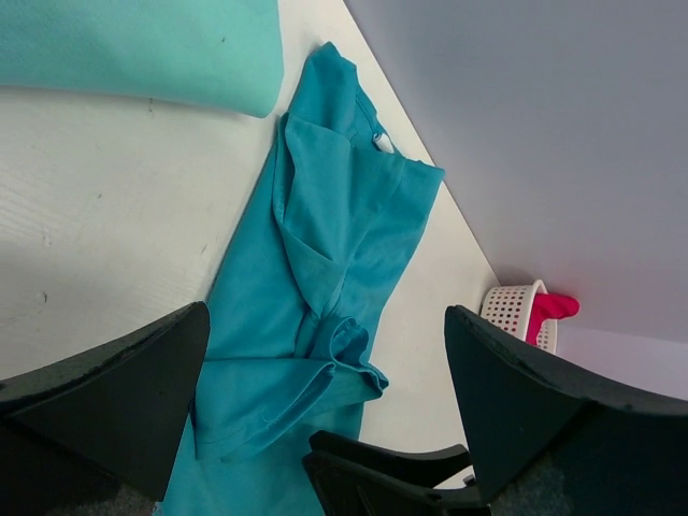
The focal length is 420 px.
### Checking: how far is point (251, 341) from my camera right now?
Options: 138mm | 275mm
275mm

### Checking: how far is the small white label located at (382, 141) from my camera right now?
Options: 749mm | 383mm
383mm

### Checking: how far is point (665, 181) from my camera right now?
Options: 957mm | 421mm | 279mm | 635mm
421mm

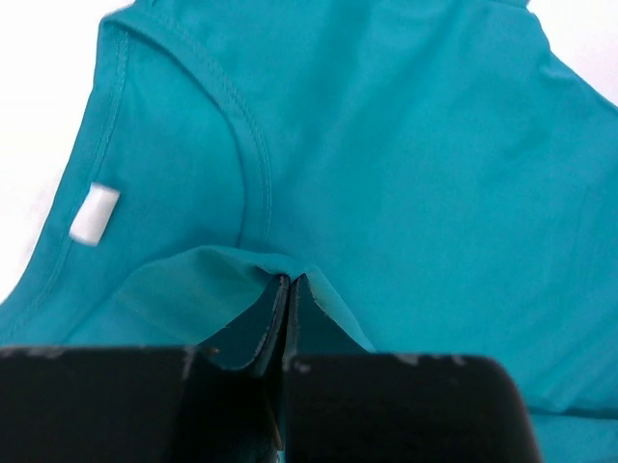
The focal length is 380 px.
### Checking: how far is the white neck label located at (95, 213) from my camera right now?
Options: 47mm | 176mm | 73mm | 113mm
176mm

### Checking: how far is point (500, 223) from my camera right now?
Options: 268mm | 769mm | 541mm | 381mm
268mm

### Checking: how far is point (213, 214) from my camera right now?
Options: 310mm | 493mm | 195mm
195mm

